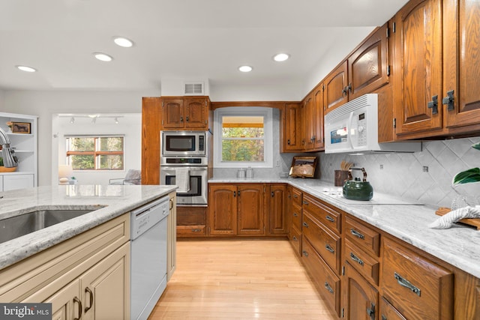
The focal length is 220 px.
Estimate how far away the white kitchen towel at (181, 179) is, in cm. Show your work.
Endpoints: (182, 167), (182, 193)
Actual size: about 37.9 cm
Size in the image = 193 - 167 = 26 px
Distance from the camera = focal length * actual size / size in the image = 220 * 37.9 / 26 = 320.7 cm
